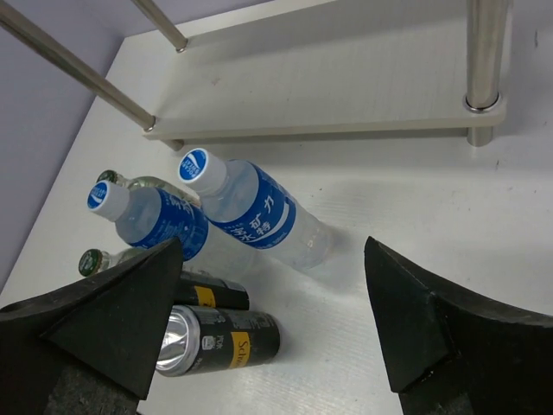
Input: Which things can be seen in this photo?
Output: Plastic bottles with blue labels, glass bottles, dark cans, a raised shelf on metal posts and two black gripper fingers on a white surface.
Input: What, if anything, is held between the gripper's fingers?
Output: Nothing is held between them; the gripper is open.
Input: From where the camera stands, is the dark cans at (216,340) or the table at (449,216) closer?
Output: dark cans
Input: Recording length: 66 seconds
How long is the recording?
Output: 66 seconds
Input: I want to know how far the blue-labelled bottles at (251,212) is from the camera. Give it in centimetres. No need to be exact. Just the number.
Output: 27
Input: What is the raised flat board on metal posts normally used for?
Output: Holding or storing things
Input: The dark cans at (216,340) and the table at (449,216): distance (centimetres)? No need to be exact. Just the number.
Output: 26
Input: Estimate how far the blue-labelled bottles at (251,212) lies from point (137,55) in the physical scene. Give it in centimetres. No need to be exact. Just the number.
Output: 70
